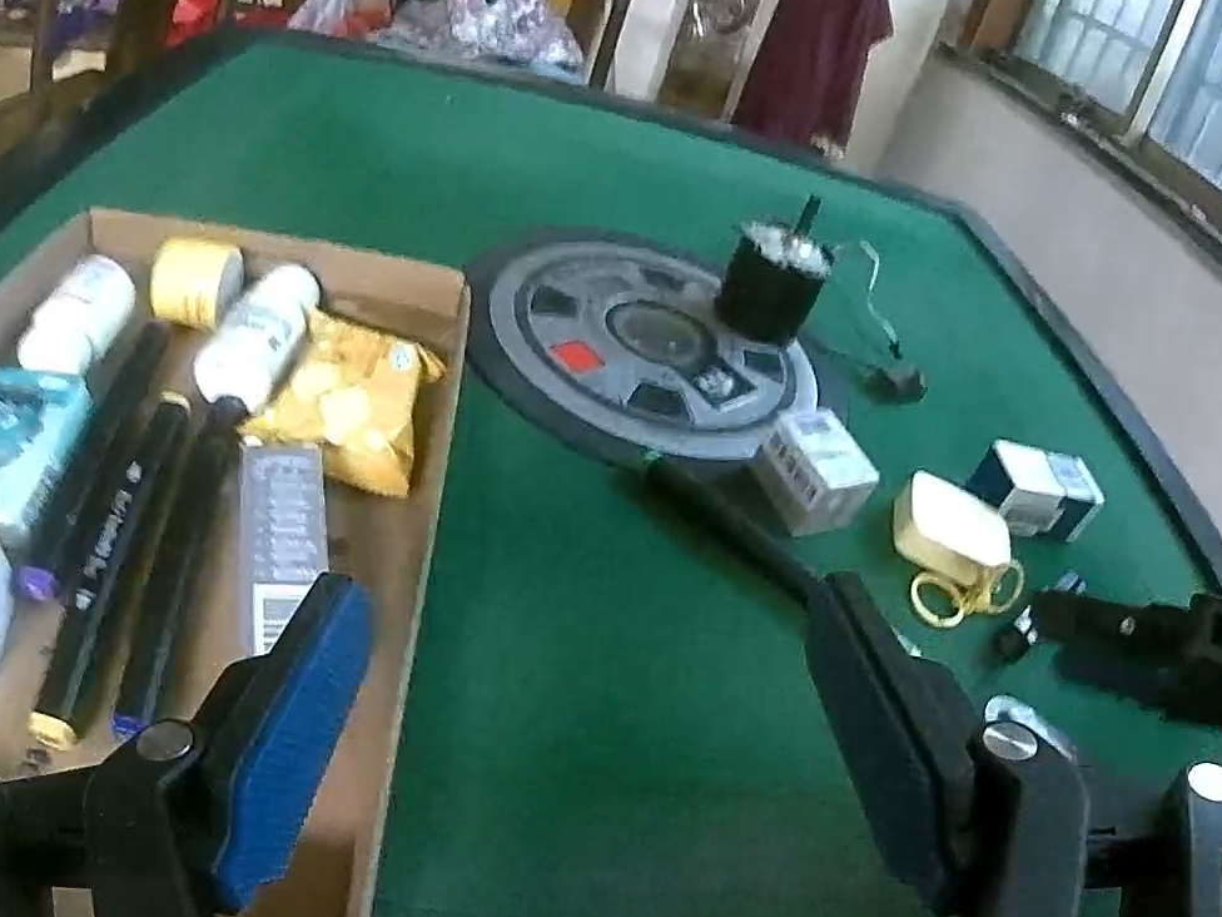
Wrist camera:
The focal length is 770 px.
- With the small labelled box at <810, 467> as reference, select right or left: where is the yellow packet in the image?
A: right
B: left
- B
- With the white bottle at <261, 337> as reference, select right or left: where is the small labelled box at <810, 467> in the image?
A: right
B: left
- A
- Is the small labelled box at <810, 467> thinner than 25 millimetres in width?
A: Yes
B: No
- B
